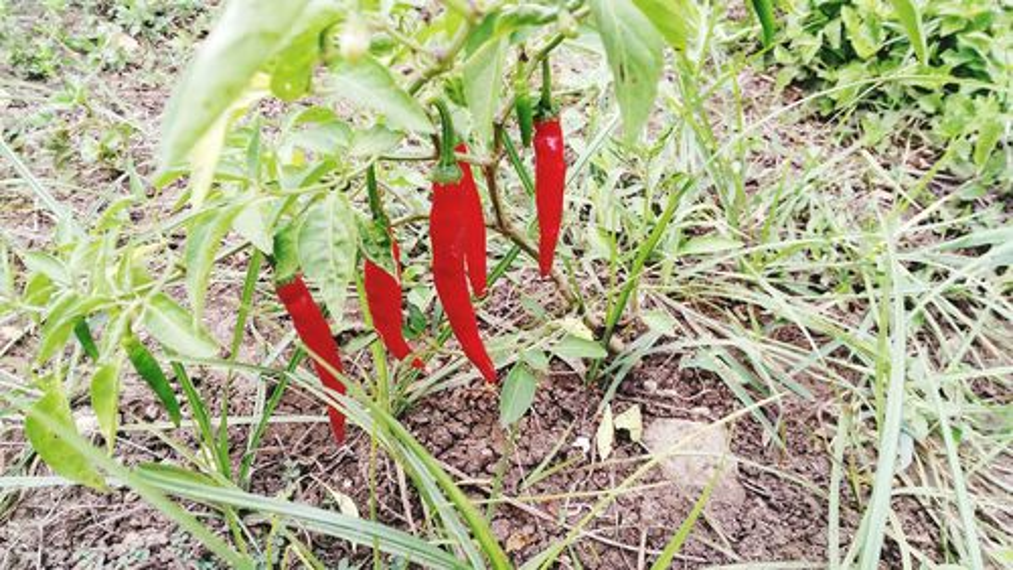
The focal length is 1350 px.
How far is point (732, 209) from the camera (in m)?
0.933
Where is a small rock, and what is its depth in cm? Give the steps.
Location: (695, 459)
Edge pixels: (655, 420), (742, 502)
Apparent size = √((742 − 655)² + (502 − 420)²) = 120 px
Physical size ≈ 7.1 cm
Distance = focal length × physical size / apparent size = 1350 × 7.1 / 120 = 79.9 cm
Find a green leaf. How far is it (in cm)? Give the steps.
Location: (329, 248)
Edge pixels: (329, 195), (333, 317)
Apparent size = √((333 − 329)² + (317 − 195)²) = 122 px
Physical size ≈ 5.3 cm
Distance = focal length × physical size / apparent size = 1350 × 5.3 / 122 = 58.6 cm
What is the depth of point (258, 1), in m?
0.402
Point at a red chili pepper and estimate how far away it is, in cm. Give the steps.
Location: (454, 252)
Edge pixels: (438, 102), (487, 380)
Apparent size = √((487 − 438)² + (380 − 102)²) = 282 px
Physical size ≈ 14.2 cm
Distance = focal length × physical size / apparent size = 1350 × 14.2 / 282 = 68.0 cm
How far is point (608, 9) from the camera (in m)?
0.517
